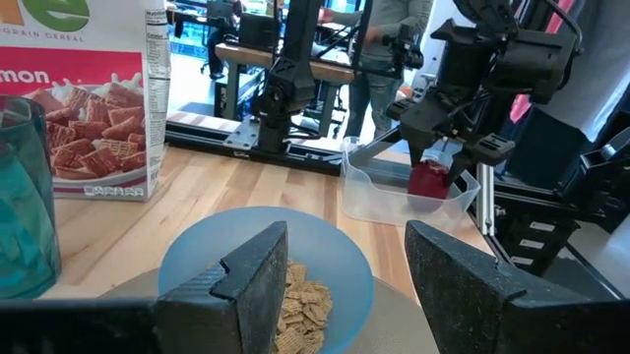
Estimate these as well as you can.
What distance separates the spot at pixel 351,260 from the camera, in centimeters? Digits only.
30.4
Depth to the spot at pixel 557,206, please. In centimeters, please. Digits only.
59.5
the depth at the spot at pixel 178,45, in centimeters? Digits only.
367.8
camera-to-spot at pixel 575,266 minus camera-to-spot at pixel 217,216, in centimeters? Digits only.
163.5
How far are the spot at pixel 217,216 and the spot at pixel 543,282 from each other, in centimeters? Digits only.
28.6
